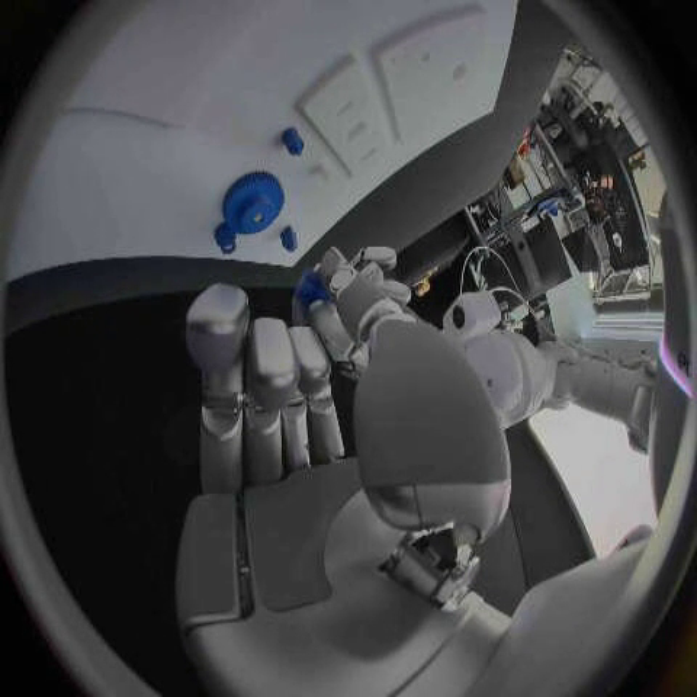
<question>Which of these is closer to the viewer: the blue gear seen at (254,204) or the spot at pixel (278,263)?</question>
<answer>the blue gear seen at (254,204)</answer>
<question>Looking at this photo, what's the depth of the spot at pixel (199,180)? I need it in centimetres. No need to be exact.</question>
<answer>~11 cm</answer>
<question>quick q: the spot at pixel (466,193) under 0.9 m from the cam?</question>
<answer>yep</answer>
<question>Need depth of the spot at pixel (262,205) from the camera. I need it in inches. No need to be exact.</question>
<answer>~6 in</answer>
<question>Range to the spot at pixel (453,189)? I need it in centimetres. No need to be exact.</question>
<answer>~35 cm</answer>
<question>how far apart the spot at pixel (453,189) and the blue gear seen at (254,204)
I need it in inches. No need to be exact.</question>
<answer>~17 in</answer>
